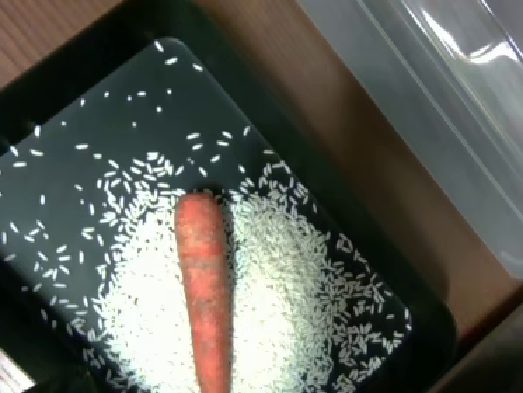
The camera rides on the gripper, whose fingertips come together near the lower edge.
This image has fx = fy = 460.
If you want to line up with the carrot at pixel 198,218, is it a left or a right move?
Left, I think.
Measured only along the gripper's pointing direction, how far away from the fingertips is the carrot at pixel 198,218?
About 159 millimeters.
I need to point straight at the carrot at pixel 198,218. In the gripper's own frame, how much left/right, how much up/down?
Move 58 millimeters to the left and 34 millimeters down.
